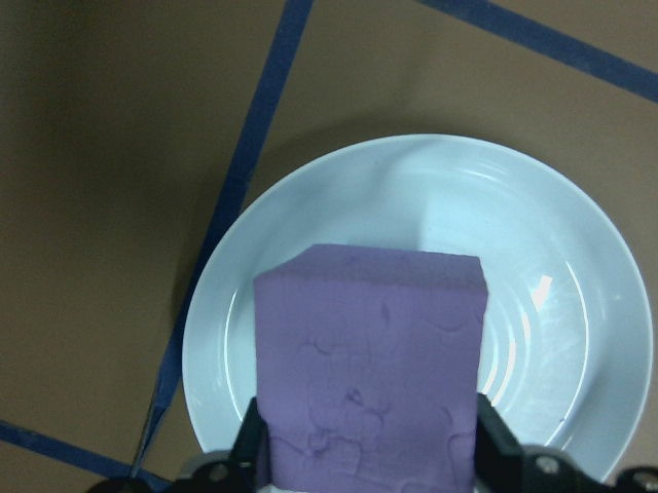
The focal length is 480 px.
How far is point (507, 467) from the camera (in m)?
0.12
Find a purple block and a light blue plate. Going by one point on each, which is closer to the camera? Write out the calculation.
Purple block: at (370, 359), depth ≈ 12.8 cm
Light blue plate: at (545, 258), depth ≈ 21.4 cm
Comparison: 12.8 < 21.4
Closer to the camera: purple block
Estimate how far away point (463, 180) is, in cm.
20.4
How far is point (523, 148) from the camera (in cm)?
20.9
